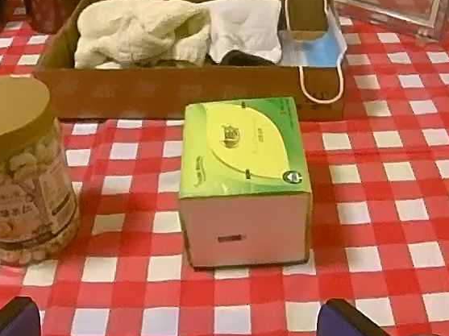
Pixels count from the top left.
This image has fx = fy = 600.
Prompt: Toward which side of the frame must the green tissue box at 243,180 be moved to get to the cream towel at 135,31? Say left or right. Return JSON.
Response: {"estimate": "left"}

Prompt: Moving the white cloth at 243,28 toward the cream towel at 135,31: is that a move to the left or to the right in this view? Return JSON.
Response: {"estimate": "left"}

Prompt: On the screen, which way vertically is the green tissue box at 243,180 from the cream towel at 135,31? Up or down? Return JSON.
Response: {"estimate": "down"}

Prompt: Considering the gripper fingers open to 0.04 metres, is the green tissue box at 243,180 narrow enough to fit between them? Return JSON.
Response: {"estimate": false}

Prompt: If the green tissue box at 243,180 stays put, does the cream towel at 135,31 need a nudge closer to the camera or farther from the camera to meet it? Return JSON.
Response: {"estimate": "closer"}

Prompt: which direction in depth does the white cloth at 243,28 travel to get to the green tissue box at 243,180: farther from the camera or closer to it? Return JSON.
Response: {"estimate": "closer"}

